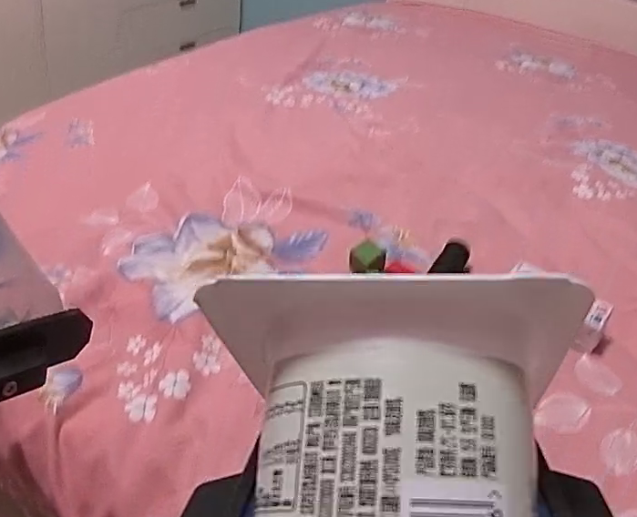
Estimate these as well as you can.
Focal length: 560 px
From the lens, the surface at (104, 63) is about 2.16 metres away.
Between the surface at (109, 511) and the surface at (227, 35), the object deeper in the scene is the surface at (227, 35).
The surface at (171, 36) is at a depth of 2.43 metres.
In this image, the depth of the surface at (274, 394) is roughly 0.09 metres.
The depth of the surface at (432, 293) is 0.08 metres.
